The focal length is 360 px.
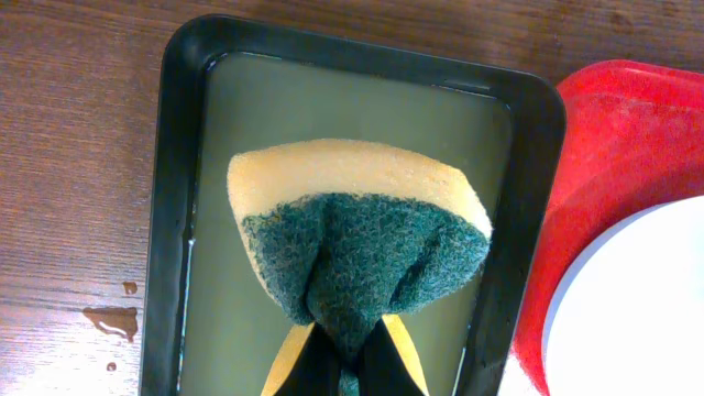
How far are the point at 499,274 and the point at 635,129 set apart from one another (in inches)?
4.80

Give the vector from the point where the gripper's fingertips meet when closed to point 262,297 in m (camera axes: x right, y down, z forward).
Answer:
(-0.054, 0.025, 0.119)

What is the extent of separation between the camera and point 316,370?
65 mm

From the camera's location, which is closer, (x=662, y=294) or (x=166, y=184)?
(x=166, y=184)

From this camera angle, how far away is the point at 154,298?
178 mm

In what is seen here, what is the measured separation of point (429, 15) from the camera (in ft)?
0.65

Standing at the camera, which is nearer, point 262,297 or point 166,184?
point 166,184

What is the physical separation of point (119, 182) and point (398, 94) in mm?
166

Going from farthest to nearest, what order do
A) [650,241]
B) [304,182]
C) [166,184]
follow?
[650,241], [166,184], [304,182]

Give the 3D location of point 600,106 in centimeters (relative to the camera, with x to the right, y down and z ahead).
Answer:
(14.6, -5.5, 20.9)

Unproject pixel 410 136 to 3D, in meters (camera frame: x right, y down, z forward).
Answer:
(0.033, -0.035, 0.202)

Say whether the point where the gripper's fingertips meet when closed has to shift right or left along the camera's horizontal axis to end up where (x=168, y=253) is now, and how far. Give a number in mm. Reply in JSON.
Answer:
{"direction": "left", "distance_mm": 95}

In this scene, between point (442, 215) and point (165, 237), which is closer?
point (442, 215)

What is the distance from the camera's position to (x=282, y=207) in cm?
6.3

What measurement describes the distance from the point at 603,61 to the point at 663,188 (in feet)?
0.29

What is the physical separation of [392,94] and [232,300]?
0.15m

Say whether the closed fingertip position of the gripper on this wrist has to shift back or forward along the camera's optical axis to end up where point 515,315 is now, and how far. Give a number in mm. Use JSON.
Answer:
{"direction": "forward", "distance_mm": 93}

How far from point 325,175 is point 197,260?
16.9cm

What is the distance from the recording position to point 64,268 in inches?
8.22

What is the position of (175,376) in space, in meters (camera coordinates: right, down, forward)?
(-0.108, 0.108, 0.215)

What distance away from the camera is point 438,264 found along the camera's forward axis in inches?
2.95

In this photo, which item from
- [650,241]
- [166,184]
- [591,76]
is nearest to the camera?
[166,184]

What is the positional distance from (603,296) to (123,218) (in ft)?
0.98

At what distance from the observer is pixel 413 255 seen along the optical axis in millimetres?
74

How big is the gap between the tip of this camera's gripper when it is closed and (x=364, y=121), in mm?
130

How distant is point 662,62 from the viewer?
0.21 metres

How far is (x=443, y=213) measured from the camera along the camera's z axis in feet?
0.22
